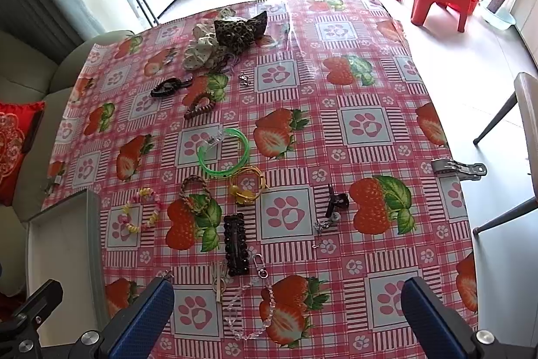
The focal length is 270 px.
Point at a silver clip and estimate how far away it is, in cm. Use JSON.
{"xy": [260, 267], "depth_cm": 32.9}
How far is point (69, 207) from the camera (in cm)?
37.7
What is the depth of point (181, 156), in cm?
39.8
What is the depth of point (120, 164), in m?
0.41
